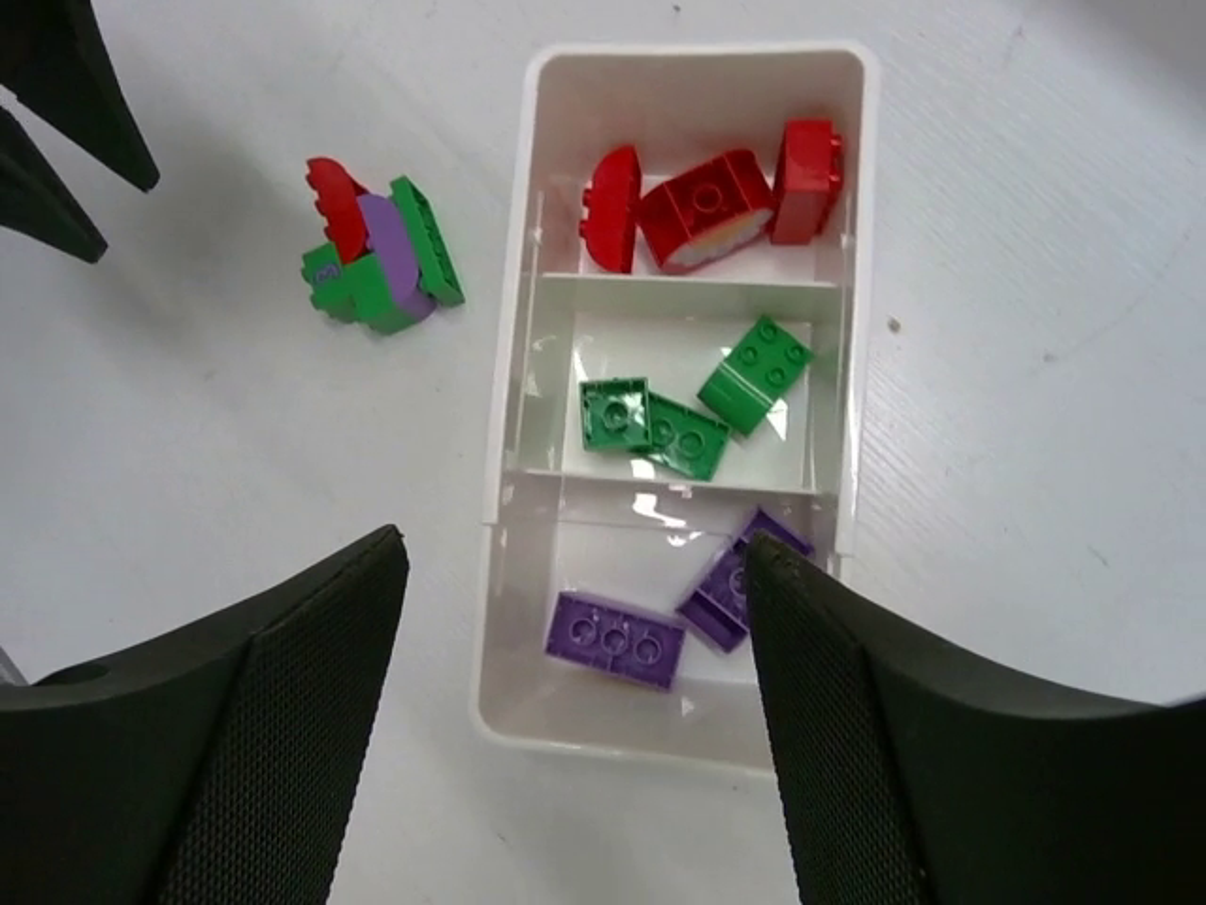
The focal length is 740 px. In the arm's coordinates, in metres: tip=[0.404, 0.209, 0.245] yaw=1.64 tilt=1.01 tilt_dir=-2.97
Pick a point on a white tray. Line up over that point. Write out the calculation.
White tray: at (613, 526)
Spot straight below the gripper: (657, 547)
Gap right in the picture ≈ -0.022 m
Gap up in the picture ≈ 0.011 m
Picture right, in the arm's axes = (cos(yaw), sin(yaw)) = (cos(1.64), sin(1.64)) = (-0.069, 0.998)
Picture up, in the arm's axes = (-sin(yaw), cos(yaw)) = (-0.998, -0.069)
Move = gap right × picture right + gap up × picture up = -0.022 × (-0.069, 0.998) + 0.011 × (-0.998, -0.069) = (-0.009, -0.023) m
Goal = tip + move = (0.404, 0.209) + (-0.009, -0.023) = (0.395, 0.186) m
Distance to move = √((-0.009)² + (-0.023)²) = 0.025 m
Lined up already (within 0.02 m)? 0.025 ≥ 0.02, so no
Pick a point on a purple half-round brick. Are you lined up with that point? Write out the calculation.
Purple half-round brick: at (391, 246)
Spot straight below the gripper: (657, 547)
Gap right in the picture ≈ -0.135 m
Gap up in the picture ≈ 0.152 m
Picture right, in the arm's axes = (cos(yaw), sin(yaw)) = (cos(1.64), sin(1.64)) = (-0.069, 0.998)
Picture up, in the arm's axes = (-sin(yaw), cos(yaw)) = (-0.998, -0.069)
Move = gap right × picture right + gap up × picture up = -0.135 × (-0.069, 0.998) + 0.152 × (-0.998, -0.069) = (-0.142, -0.145) m
Goal = tip + move = (0.404, 0.209) + (-0.142, -0.145) = (0.262, 0.064) m
Distance to move = √((-0.142)² + (-0.145)²) = 0.203 m
Lined up (within 0.02 m)? 0.203 ≥ 0.02, so no
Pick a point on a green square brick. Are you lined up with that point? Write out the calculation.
Green square brick: at (756, 376)
Spot straight below the gripper: (657, 547)
Gap right in the picture ≈ 0.049 m
Gap up in the picture ≈ 0.079 m
Picture right, in the arm's axes = (cos(yaw), sin(yaw)) = (cos(1.64), sin(1.64)) = (-0.069, 0.998)
Picture up, in the arm's axes = (-sin(yaw), cos(yaw)) = (-0.998, -0.069)
Move = gap right × picture right + gap up × picture up = 0.049 × (-0.069, 0.998) + 0.079 × (-0.998, -0.069) = (-0.082, 0.043) m
Goal = tip + move = (0.404, 0.209) + (-0.082, 0.043) = (0.322, 0.252) m
Distance to move = √((-0.082)² + 0.043²) = 0.093 m
Lined up (within 0.02 m)? 0.093 ≥ 0.02, so no
